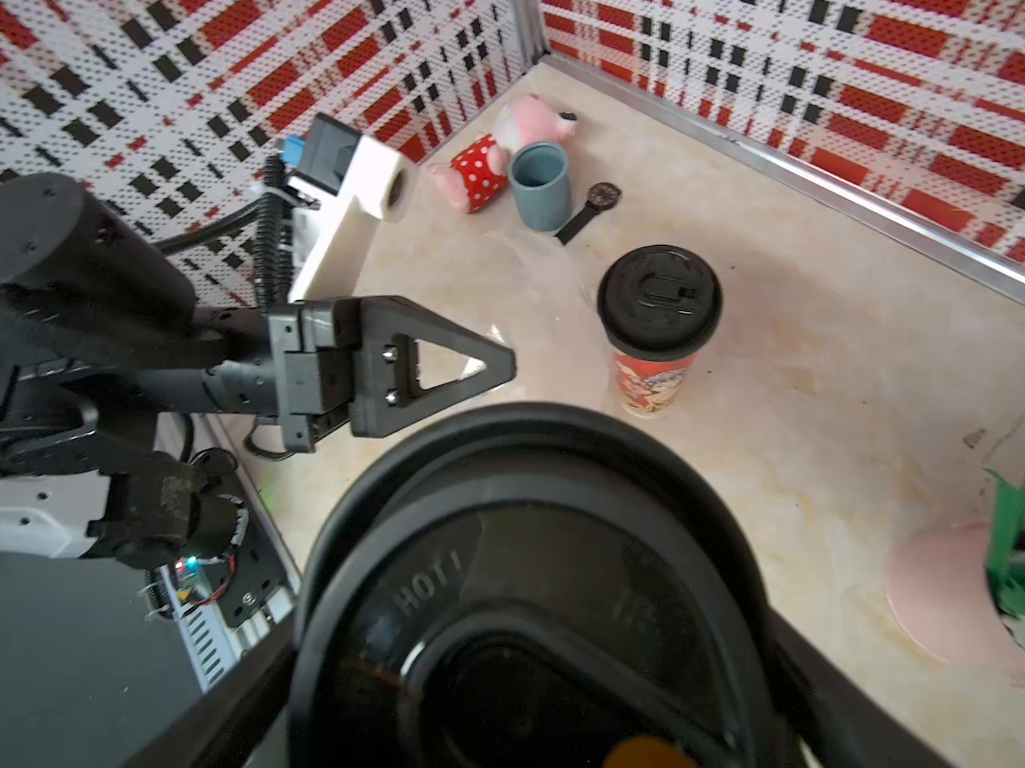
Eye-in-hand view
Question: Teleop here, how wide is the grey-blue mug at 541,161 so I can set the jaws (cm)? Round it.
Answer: 7 centimetres.

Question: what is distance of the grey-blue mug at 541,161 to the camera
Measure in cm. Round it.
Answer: 55 centimetres.

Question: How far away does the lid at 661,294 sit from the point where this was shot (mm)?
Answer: 304 millimetres.

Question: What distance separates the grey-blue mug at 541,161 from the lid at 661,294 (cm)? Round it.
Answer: 33 centimetres.

